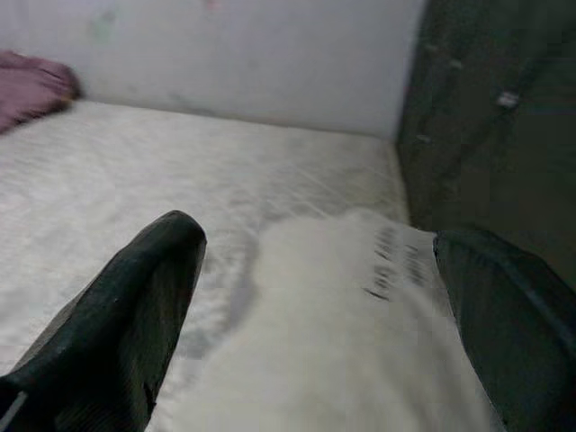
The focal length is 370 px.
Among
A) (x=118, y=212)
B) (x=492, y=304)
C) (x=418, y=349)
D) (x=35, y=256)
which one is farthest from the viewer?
(x=118, y=212)

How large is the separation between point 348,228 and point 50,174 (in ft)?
2.661

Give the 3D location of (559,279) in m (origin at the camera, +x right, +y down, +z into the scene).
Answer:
(0.052, 0.013, 0.071)

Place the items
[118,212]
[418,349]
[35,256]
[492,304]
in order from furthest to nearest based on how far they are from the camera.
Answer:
[118,212]
[35,256]
[418,349]
[492,304]

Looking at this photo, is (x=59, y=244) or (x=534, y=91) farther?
(x=59, y=244)

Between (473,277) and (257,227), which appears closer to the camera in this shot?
(473,277)

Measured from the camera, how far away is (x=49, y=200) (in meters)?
0.830

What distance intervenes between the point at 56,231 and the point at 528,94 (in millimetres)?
817

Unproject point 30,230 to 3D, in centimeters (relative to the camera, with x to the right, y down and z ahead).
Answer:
(-51.7, 3.7, 73.4)

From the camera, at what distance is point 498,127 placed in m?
0.445

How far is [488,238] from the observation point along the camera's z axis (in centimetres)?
8.6

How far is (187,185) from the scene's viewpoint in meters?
0.917

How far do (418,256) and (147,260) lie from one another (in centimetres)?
44.6

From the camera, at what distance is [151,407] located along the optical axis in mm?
73

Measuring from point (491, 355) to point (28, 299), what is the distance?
27.12 inches

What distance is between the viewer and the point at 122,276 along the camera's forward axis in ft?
0.214

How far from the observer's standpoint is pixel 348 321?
14.37 inches

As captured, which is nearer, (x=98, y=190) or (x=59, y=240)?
(x=59, y=240)

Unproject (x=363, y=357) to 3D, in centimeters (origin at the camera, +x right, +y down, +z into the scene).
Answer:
(6.6, 12.8, 32.4)

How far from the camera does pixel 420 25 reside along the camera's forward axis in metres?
1.059

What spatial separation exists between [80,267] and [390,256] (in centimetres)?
53.3

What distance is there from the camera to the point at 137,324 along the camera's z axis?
6.4cm

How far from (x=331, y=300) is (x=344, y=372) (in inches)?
3.50
